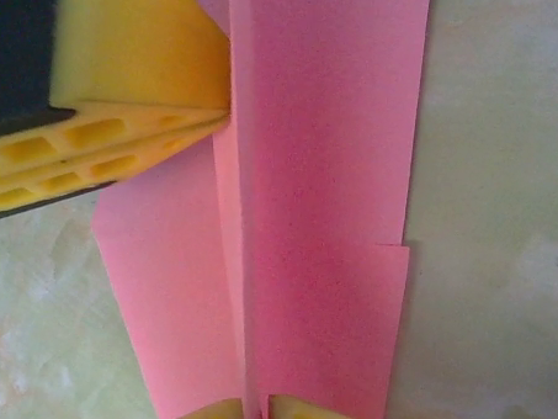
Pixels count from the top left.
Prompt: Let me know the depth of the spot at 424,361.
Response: The estimated depth of the spot at 424,361 from the camera is 3.5 inches.

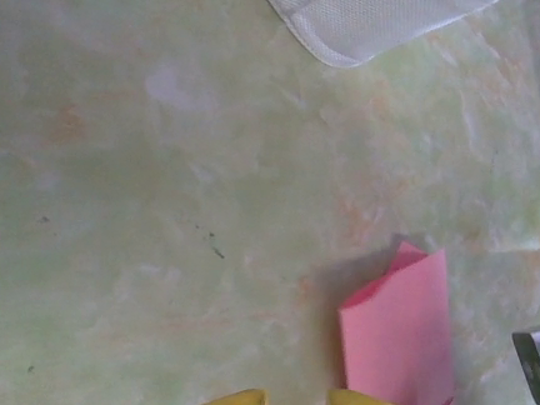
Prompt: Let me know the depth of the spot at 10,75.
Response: The estimated depth of the spot at 10,75 from the camera is 6.4 inches.

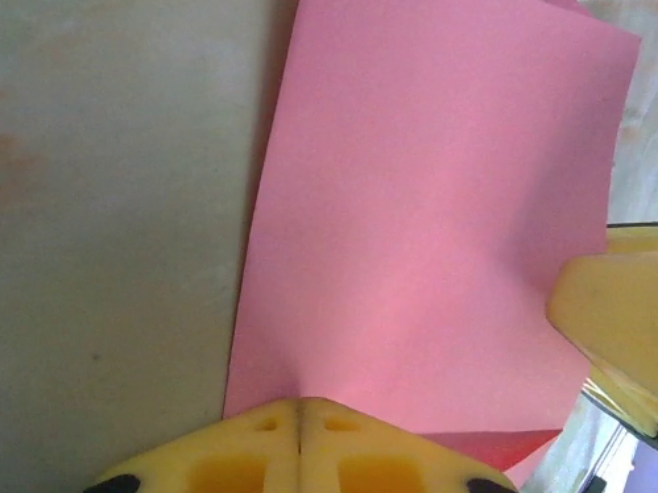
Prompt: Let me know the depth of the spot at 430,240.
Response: The estimated depth of the spot at 430,240 from the camera is 4.1 inches.

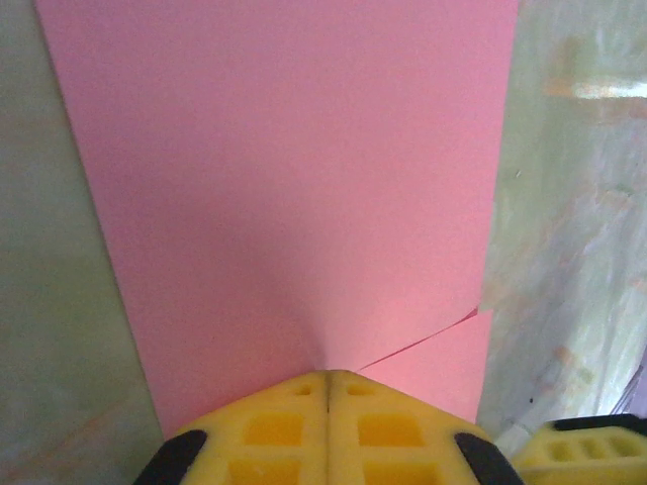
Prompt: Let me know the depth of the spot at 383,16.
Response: The estimated depth of the spot at 383,16 from the camera is 3.0 inches.

